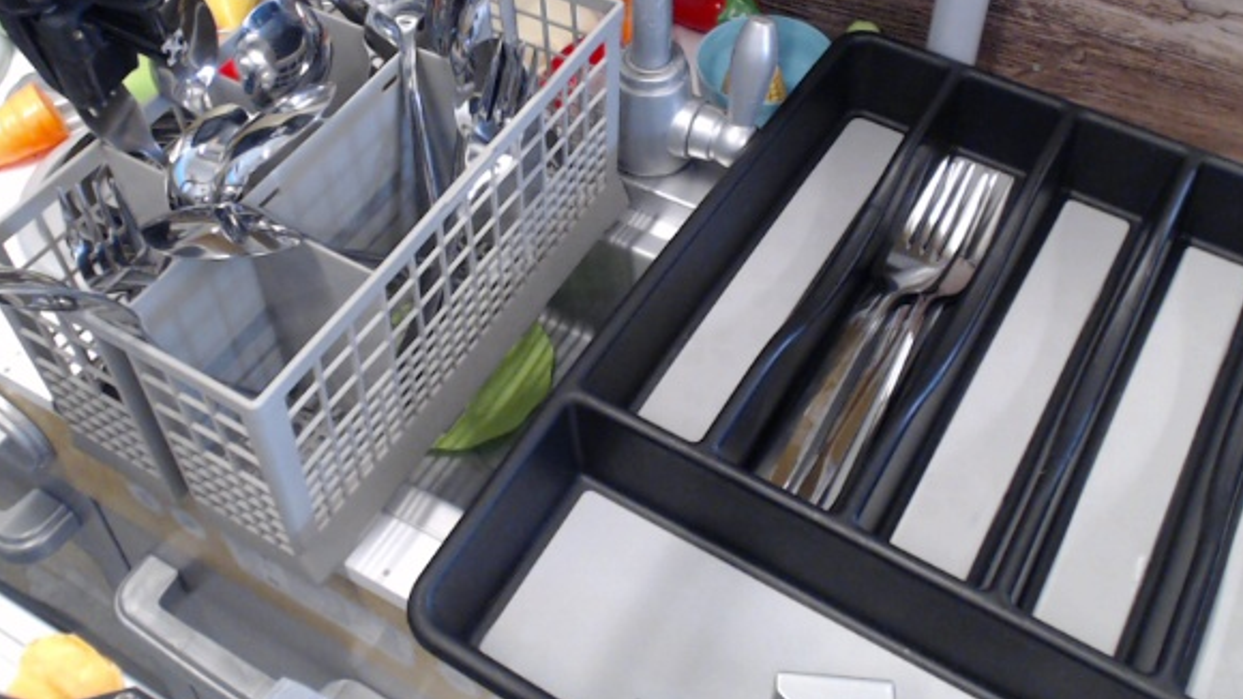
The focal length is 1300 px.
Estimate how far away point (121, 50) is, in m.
0.472
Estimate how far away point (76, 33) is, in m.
0.436
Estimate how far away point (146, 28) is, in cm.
43.3
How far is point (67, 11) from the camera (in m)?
0.435
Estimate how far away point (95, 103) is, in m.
0.471
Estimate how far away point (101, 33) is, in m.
0.445
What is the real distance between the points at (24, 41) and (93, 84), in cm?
2.7
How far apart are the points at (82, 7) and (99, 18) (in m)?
0.006
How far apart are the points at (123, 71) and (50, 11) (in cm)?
4.2
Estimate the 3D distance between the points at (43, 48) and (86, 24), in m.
0.037
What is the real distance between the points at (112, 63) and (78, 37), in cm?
3.3
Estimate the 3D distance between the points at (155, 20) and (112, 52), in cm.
5.0
